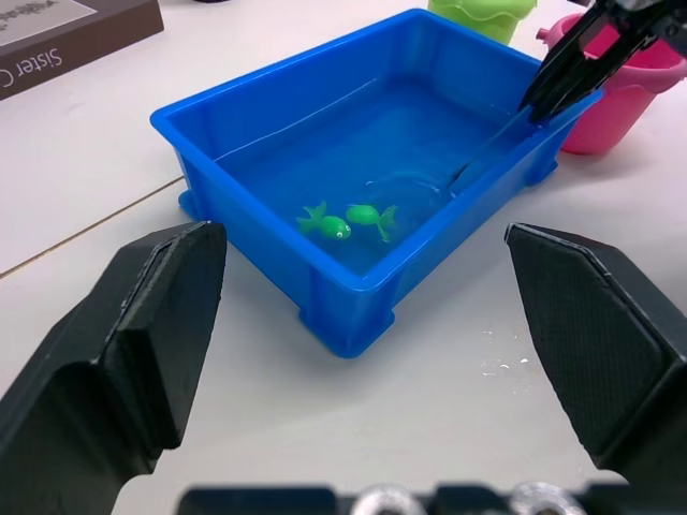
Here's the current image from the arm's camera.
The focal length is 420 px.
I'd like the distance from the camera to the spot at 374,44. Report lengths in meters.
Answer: Roughly 0.346 m.
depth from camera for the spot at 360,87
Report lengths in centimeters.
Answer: Estimated at 36.5 cm.
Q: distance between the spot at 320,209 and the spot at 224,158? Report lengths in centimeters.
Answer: Somewhere around 8.2 cm.
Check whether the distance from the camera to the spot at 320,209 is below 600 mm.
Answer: yes
